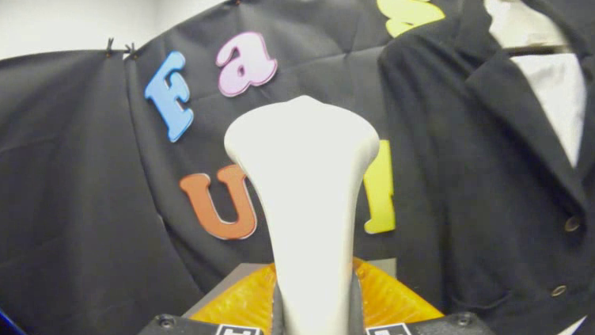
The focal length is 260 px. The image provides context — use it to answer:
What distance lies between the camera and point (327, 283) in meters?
0.103

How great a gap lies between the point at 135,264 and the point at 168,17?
3.496 feet

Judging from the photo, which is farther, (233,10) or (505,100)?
(233,10)

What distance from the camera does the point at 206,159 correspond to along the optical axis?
0.779m

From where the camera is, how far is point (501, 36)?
0.183 meters

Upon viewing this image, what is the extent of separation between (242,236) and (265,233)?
8.7 centimetres

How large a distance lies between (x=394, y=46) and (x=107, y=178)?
0.903 meters

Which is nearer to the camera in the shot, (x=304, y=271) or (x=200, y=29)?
(x=304, y=271)

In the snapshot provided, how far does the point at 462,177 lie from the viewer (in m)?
0.208

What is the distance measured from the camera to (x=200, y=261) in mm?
888

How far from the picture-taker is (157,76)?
76.9 centimetres

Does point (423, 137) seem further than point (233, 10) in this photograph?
No

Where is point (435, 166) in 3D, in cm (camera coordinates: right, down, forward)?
(13.5, 0.0, 22.5)

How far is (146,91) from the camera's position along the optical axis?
790 millimetres

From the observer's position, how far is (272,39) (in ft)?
2.145

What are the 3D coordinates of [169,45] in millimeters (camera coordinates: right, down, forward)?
(-481, -499, 742)

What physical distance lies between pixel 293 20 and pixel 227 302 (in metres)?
0.782

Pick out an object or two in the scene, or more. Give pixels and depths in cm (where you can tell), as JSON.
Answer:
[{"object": "white wall", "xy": [67, 9]}, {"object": "dark jacket", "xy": [486, 187], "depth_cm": 19.4}, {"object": "pale dress form", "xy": [519, 17]}]
